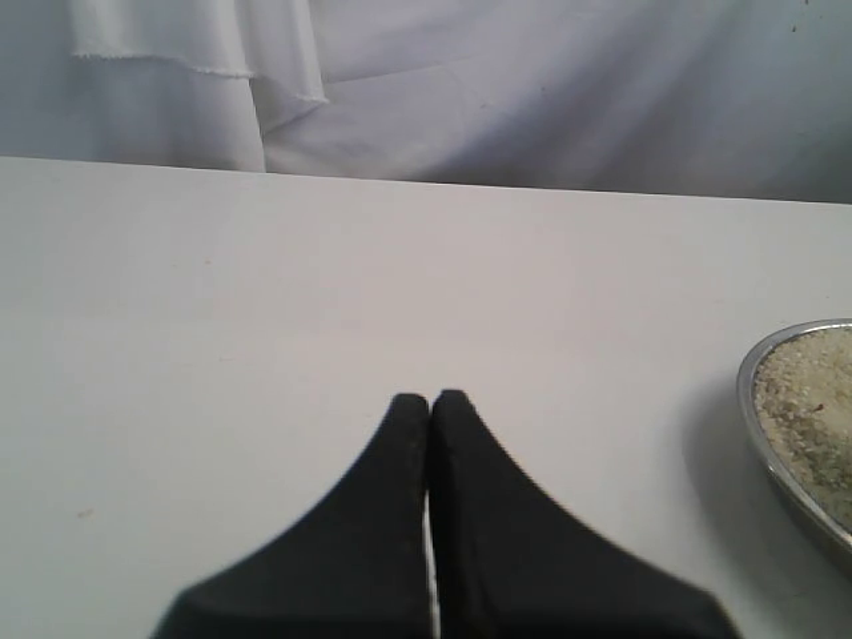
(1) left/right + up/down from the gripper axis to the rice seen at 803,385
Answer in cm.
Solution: 20.7 centimeters right, 10.5 centimeters down
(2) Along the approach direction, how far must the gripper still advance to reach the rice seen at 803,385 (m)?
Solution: Around 0.222 meters
